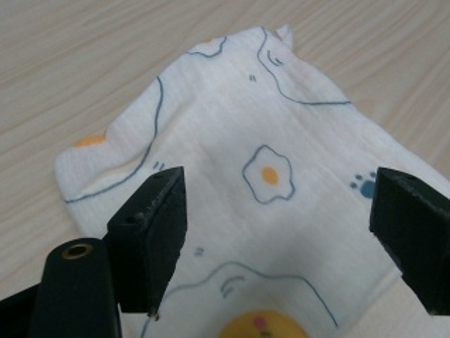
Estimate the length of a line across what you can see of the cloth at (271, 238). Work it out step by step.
Physical span ~ 15.5 cm
Edge pixels: (131, 104), (356, 319)
Apparent span = sqrt((356 - 131)**2 + (319 - 104)**2) = 311 px
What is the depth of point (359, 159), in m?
0.161
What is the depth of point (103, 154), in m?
0.160
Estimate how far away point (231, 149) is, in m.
0.171
